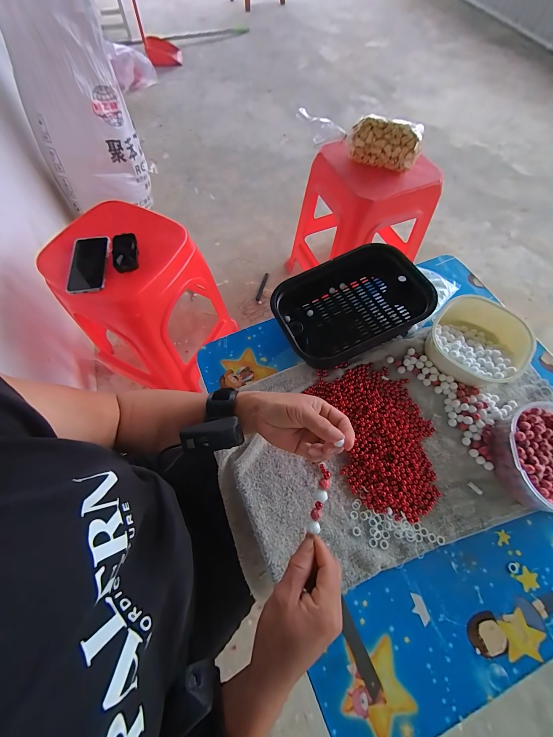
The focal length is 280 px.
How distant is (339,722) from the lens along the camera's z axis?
32.8 cm

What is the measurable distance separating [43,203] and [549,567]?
1.787 meters

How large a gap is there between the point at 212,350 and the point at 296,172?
1.600 m

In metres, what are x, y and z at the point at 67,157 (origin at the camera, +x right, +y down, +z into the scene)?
(-0.798, -0.806, 1.073)

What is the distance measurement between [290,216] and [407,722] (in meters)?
1.581

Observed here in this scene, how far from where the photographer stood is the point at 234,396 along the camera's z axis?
0.351 m

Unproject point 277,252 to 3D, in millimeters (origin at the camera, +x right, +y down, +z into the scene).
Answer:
(5, -541, 1311)

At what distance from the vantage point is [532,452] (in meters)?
0.389

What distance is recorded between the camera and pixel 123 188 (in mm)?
1205

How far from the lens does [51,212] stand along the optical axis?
116.4cm

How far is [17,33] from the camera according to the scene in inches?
32.72

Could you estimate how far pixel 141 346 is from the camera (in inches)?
31.23

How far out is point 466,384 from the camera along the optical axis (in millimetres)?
475

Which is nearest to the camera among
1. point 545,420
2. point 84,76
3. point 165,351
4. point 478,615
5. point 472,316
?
point 478,615

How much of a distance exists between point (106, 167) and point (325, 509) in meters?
1.430

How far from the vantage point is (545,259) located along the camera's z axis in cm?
139.7

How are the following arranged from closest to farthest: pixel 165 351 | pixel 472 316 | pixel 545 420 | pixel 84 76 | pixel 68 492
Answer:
pixel 68 492 < pixel 545 420 < pixel 472 316 < pixel 165 351 < pixel 84 76

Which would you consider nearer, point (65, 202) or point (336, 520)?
point (336, 520)

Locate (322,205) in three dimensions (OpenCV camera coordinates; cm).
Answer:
(20.7, -73.8, 127.4)

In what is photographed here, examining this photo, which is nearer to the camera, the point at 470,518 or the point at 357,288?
the point at 470,518

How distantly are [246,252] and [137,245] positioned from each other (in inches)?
30.74

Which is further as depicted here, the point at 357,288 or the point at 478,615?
the point at 357,288

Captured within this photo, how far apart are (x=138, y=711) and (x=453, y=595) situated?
37.9cm
